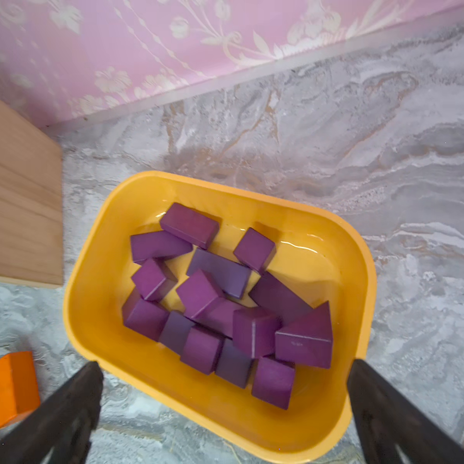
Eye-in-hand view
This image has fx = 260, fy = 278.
In this image, the purple brick near (185, 223) sits on the gripper's left.
For the fingertips to be even with the purple brick near (185, 223), the arm must advance 0.190 m.
To be level with the yellow storage bin near (322, 263), the gripper must still advance 0.147 m.
The lateral shift required before the jaws line up with the yellow storage bin near (322, 263) is 0.096 m right.
